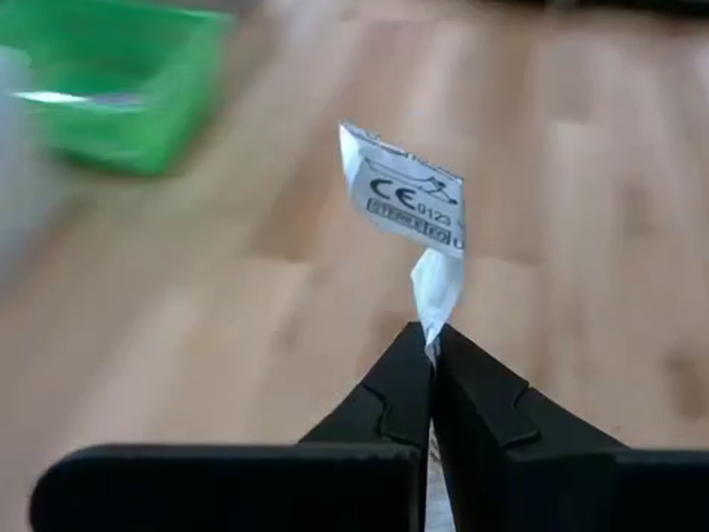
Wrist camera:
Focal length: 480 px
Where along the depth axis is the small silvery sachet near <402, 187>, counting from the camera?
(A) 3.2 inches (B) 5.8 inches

A

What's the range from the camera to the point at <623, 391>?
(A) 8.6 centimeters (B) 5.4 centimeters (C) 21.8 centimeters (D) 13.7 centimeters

C

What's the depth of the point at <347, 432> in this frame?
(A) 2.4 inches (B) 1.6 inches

A

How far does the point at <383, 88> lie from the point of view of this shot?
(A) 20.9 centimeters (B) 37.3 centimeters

B

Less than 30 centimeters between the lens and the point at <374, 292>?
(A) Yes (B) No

A

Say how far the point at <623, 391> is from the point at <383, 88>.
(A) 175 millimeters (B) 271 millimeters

B

